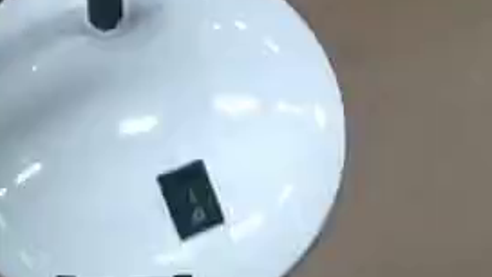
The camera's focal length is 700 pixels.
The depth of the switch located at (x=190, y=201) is 224 millimetres.
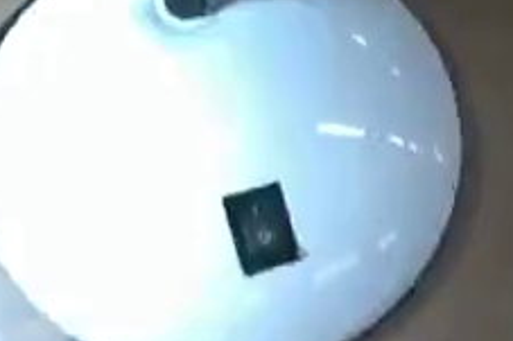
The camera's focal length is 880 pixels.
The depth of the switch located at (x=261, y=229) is 241 millimetres.
